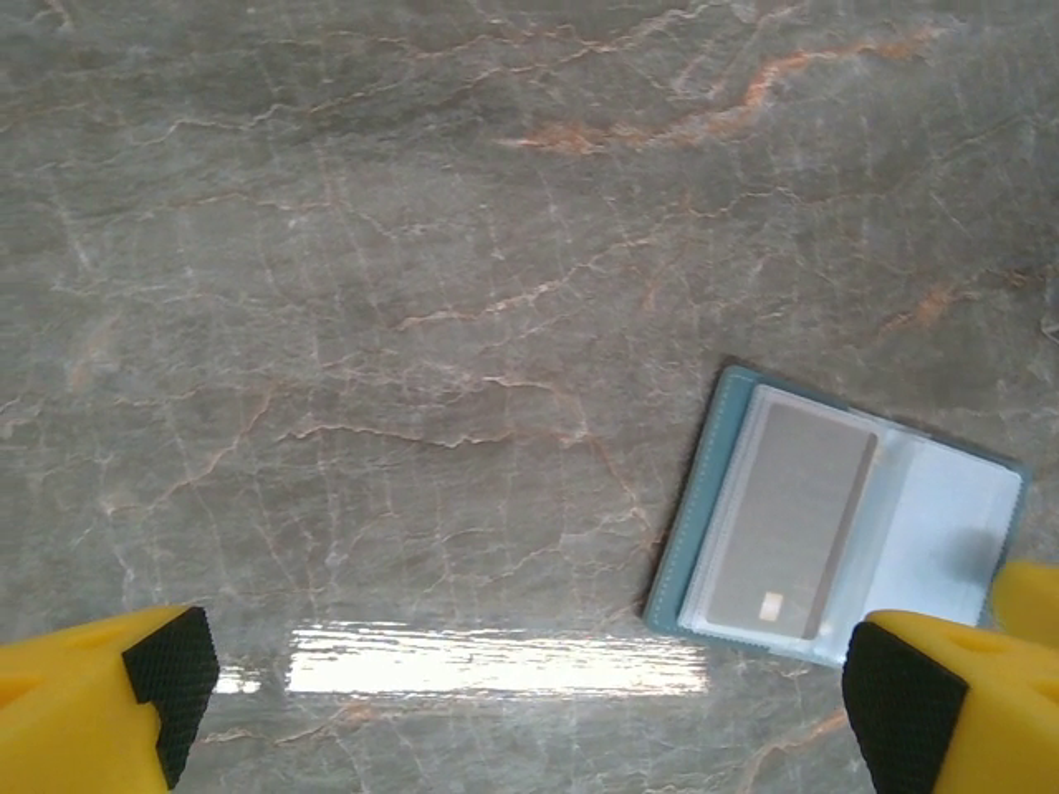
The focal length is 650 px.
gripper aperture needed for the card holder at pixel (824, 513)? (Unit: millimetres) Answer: 101 mm
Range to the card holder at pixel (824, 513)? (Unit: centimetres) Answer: 25.1 cm
